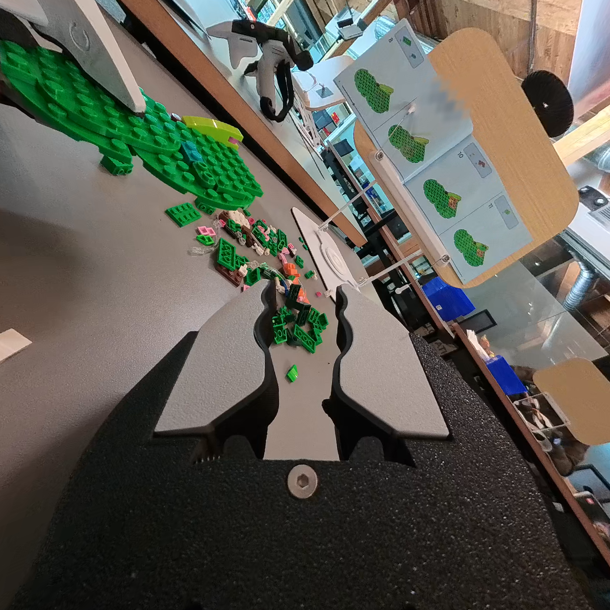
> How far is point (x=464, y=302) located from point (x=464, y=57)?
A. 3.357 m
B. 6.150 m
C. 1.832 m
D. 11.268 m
C.
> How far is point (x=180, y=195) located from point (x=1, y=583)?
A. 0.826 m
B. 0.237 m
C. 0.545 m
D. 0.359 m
B.
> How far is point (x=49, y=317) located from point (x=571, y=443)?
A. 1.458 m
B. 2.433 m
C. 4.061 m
B.
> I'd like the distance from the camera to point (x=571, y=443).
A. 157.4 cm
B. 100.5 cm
A.
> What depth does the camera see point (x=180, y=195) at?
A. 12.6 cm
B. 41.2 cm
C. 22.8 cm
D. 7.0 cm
C.
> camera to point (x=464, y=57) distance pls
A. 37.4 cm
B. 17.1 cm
A.
